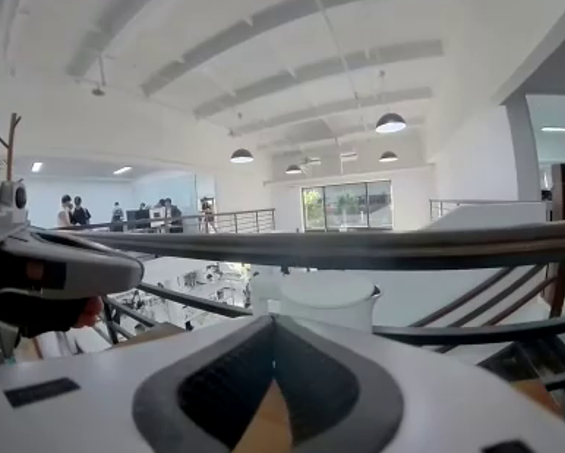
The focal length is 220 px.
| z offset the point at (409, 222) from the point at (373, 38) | 8 feet |
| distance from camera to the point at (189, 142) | 16 feet |
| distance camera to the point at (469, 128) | 9 feet |
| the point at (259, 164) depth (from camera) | 20 feet |
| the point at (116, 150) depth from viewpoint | 12 feet |
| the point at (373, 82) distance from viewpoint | 13 feet |
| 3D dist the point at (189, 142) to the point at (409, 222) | 19 feet |
